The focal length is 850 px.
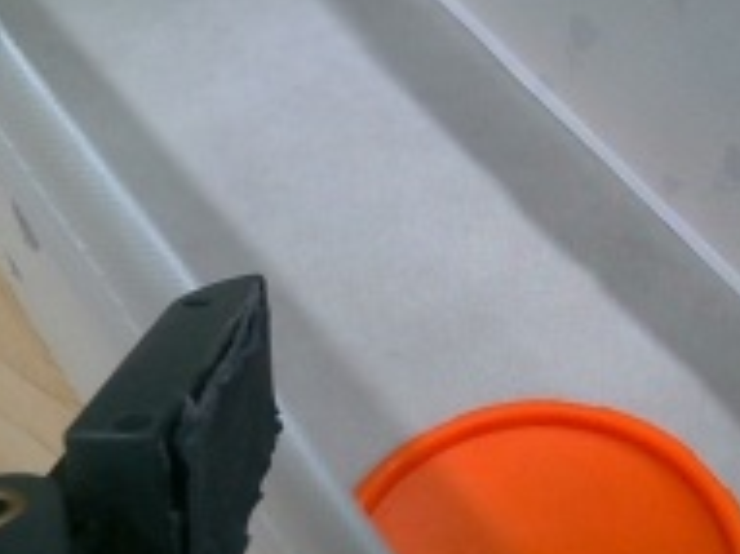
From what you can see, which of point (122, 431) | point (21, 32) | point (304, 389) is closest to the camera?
point (122, 431)

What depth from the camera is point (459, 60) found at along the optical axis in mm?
446

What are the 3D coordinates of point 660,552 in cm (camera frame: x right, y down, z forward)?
(11.1, 10.5, 31.4)

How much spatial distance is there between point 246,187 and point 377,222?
0.203 ft

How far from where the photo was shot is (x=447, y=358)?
0.358 meters

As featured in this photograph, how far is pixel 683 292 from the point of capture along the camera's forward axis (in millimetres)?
387

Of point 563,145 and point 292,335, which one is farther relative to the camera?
point 563,145

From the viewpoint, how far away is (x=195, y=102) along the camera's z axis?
0.411 m

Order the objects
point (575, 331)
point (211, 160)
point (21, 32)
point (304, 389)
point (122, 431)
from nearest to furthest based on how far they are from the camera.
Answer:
point (122, 431) → point (304, 389) → point (575, 331) → point (211, 160) → point (21, 32)

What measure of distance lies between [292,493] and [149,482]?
0.060 meters

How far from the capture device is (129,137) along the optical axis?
1.305 ft

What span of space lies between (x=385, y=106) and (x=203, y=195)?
0.103 metres

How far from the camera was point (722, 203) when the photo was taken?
0.381m

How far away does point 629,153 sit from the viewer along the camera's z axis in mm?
414

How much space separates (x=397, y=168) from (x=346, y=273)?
2.51 inches

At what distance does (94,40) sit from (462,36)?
0.188 meters

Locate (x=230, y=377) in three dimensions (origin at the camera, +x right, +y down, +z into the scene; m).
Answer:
(-0.013, 0.010, 0.082)

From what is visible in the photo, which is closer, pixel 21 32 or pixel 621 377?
pixel 621 377

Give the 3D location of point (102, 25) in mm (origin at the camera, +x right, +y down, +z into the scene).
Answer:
(-132, -125, 430)

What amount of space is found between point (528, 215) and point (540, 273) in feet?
0.105

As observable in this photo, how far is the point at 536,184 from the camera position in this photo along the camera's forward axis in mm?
410

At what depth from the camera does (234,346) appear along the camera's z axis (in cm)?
8.7

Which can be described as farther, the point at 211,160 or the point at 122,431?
the point at 211,160
